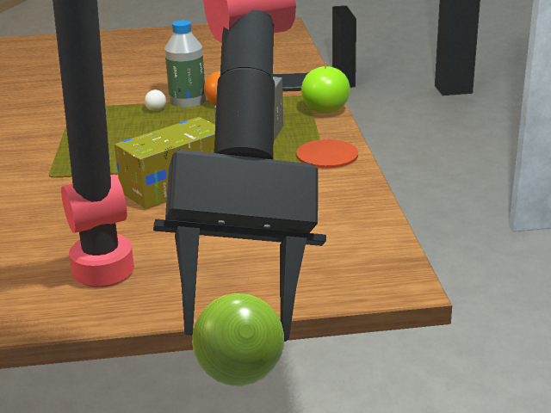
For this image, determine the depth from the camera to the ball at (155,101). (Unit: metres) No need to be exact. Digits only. 1.4
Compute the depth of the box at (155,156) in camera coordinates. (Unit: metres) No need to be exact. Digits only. 1.1
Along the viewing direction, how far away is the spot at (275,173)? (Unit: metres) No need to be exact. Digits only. 0.7
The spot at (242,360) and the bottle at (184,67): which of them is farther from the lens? bottle at (184,67)
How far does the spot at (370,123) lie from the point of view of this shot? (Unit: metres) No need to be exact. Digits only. 3.4
